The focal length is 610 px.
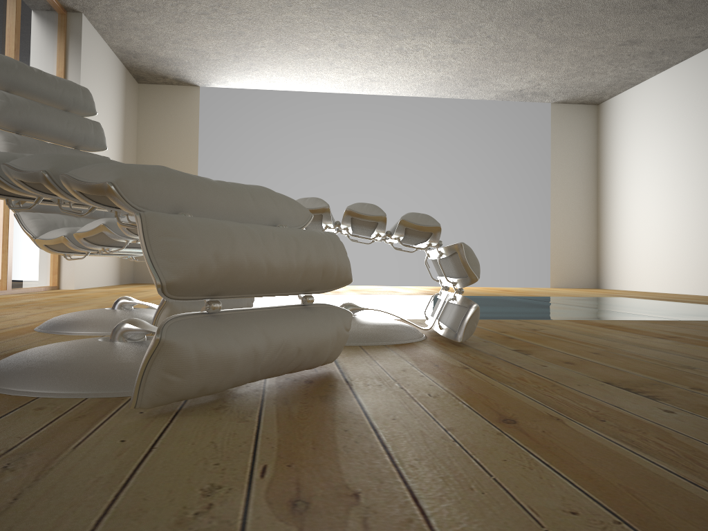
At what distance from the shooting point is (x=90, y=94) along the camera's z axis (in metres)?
2.56

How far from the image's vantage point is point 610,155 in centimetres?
785

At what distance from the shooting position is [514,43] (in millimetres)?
6027

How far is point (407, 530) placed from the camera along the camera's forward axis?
1.70 ft

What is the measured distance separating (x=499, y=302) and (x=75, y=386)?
351cm

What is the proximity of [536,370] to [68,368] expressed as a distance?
96cm

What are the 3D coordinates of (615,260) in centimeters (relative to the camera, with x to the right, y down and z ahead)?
(329, 17, 769)

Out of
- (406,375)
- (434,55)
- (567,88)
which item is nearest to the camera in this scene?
(406,375)

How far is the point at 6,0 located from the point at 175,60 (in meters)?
2.43

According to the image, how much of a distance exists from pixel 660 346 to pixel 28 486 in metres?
1.76

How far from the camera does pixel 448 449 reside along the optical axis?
2.47 ft

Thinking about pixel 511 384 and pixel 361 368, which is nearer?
pixel 511 384

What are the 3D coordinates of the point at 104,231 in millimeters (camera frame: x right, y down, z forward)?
(-770, -49, 1894)

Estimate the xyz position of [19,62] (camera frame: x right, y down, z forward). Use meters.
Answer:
(-1.21, -0.67, 2.22)

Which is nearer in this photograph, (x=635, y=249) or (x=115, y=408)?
(x=115, y=408)

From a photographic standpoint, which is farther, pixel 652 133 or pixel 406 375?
pixel 652 133

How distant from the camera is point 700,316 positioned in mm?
3145

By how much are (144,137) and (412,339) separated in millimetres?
6480

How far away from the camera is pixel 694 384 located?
1.22 m

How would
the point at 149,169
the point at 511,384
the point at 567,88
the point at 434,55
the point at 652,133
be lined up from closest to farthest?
the point at 149,169 → the point at 511,384 → the point at 434,55 → the point at 652,133 → the point at 567,88

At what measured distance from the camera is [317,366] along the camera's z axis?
123 cm

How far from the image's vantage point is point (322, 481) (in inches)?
25.0

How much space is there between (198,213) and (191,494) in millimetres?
583
